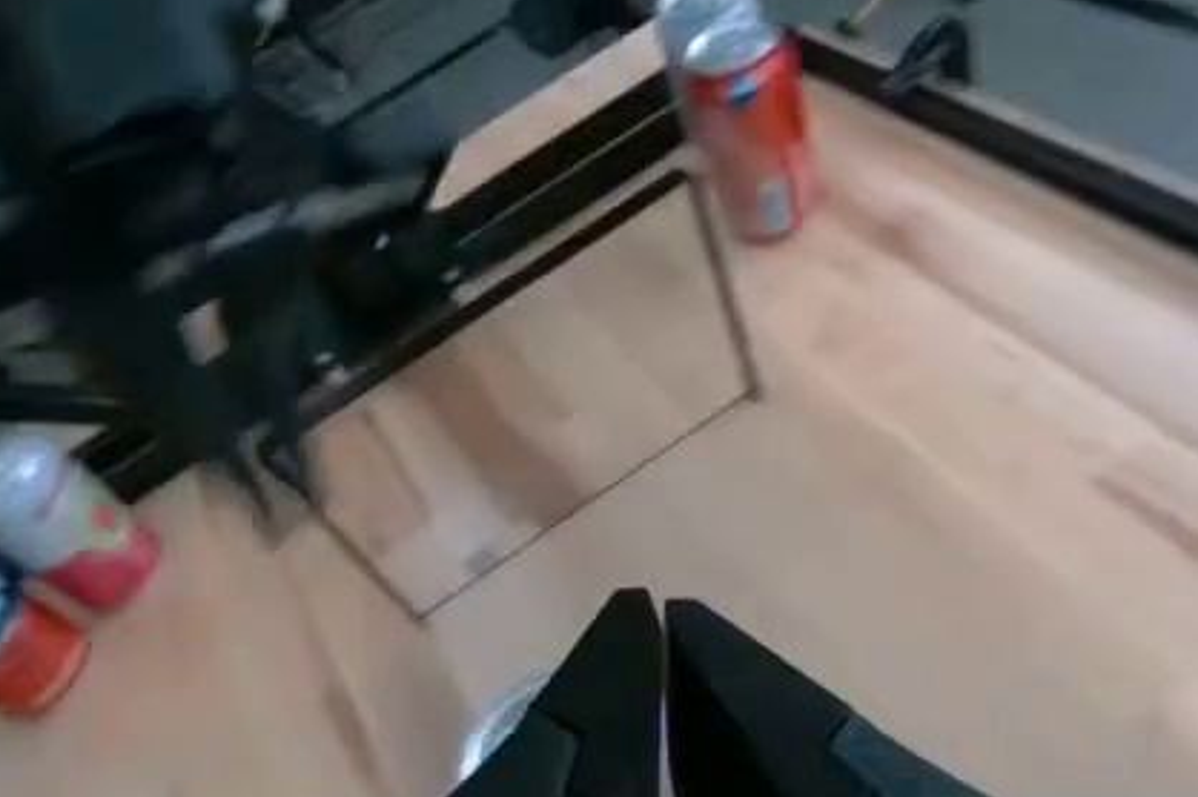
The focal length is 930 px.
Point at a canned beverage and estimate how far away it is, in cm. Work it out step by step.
Location: (21, 497)
Edge pixels: (17, 565), (80, 466)
Apparent size = sqrt((80 - 17)^2 + (565 - 466)^2) = 117 px
Physical size: about 6.7 cm
Depth = focal length * physical size / apparent size = 930 * 6.7 / 117 = 53.3 cm
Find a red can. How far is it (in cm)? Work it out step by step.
Location: (740, 64)
Edge pixels: (733, 18), (766, 242)
Apparent size = sqrt((766 - 733)^2 + (242 - 18)^2) = 226 px
Physical size: about 13.2 cm
Depth = focal length * physical size / apparent size = 930 * 13.2 / 226 = 54.3 cm
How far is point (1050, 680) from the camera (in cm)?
38.1
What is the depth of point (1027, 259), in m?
0.521
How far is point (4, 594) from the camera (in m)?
0.521
